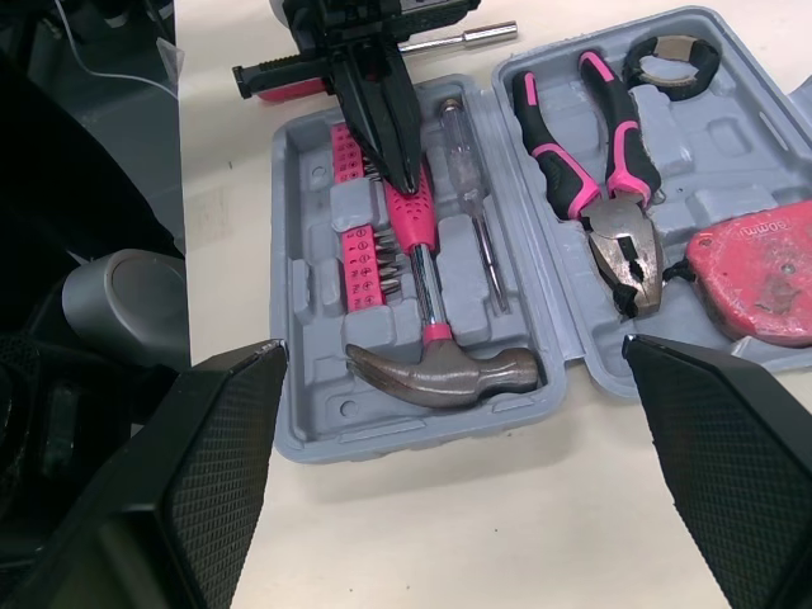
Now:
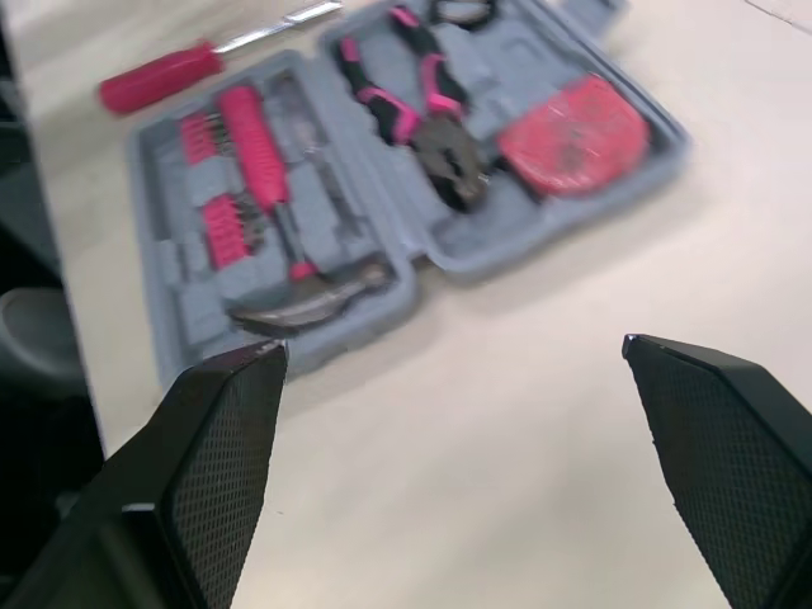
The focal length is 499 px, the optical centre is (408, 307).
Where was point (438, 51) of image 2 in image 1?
[631, 116]
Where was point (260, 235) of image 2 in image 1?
[398, 280]
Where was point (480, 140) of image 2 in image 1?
[666, 236]
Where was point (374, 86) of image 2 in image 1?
[550, 140]
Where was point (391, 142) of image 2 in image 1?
[560, 213]
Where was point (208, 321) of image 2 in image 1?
[329, 363]
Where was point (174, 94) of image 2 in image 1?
[325, 90]
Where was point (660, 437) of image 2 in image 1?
on the gripper
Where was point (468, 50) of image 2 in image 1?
[668, 122]
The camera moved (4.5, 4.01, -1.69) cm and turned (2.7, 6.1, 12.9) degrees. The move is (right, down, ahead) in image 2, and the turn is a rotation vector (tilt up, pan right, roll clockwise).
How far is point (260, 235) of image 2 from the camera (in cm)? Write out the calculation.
Match in image 1: (398, 280)
Lens distortion: small
Without the rotation = (398, 280) rotated by (-2.7, -6.1, -12.9) degrees = (342, 312)
Disparity in x = 342 - 260 = 82 px
Pixels from centre = 342 - 408 = -66 px
Depth = (focal length · move right - pixels from centre · move ahead) / disparity = (499 · 4.5 - (-66) · (-1.69)) / 82 = (2245.5 - 111.54) / 82 = 2133.96 / 82 = 26.0 cm
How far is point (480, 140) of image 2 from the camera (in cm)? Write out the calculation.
Match in image 1: (666, 236)
Lens distortion: small
Without the rotation = (666, 236) rotated by (-2.7, -6.1, -12.9) degrees = (582, 215)
Disparity in x = 582 - 480 = 102 px
Pixels from centre = 582 - 408 = 174 px
Depth = (focal length · move right - pixels from centre · move ahead) / disparity = (499 · 4.5 - 174 · (-1.69)) / 102 = (2245.5 - (-294.06)) / 102 = 2539.56 / 102 = 24.9 cm
